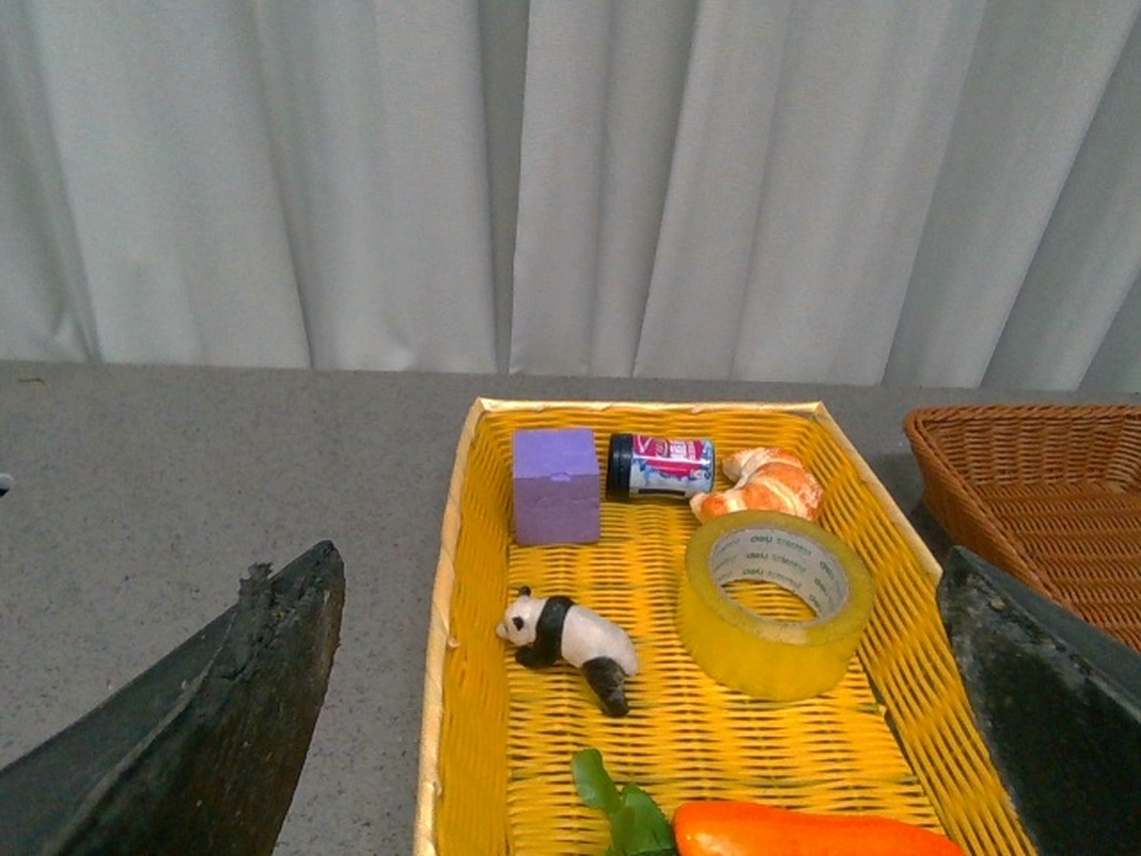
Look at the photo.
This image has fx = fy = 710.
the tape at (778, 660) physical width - 10.1 cm
